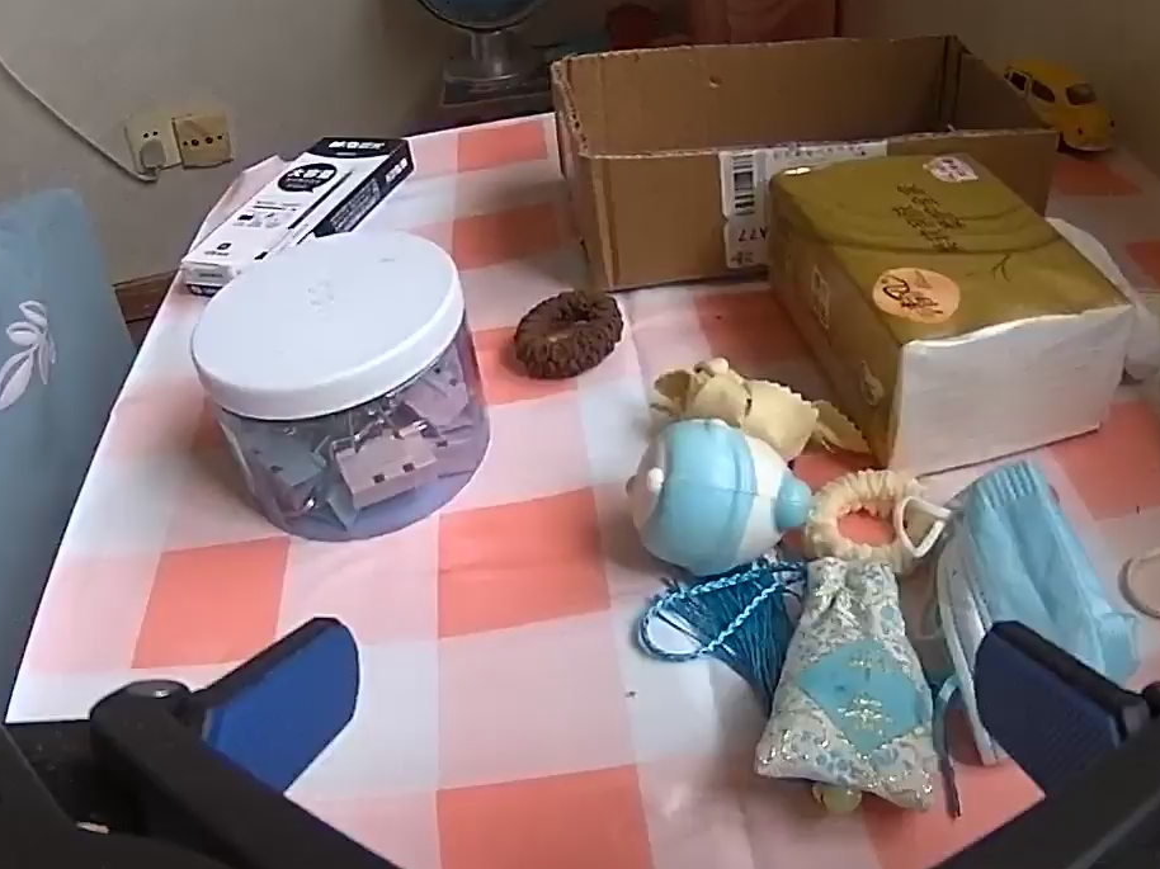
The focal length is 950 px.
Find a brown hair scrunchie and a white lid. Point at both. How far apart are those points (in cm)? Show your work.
Brown hair scrunchie: at (567, 329), depth: about 39.7 cm
White lid: at (344, 383), depth: about 28.2 cm
Offset across the image: about 6.3 cm
Depth offset = 39.7 - 28.2 = 11.5 cm
Straight-line distance = sqrt(offset across the image^2 + depth offset^2) = sqrt(6.3^2 + 11.5^2) = 13.1 cm
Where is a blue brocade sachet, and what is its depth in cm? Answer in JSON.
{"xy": [852, 702], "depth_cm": 22.8}
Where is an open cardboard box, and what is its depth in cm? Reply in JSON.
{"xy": [807, 150], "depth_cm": 39.3}
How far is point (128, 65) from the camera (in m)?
1.216
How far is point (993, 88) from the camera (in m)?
0.464
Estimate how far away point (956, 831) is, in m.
0.219
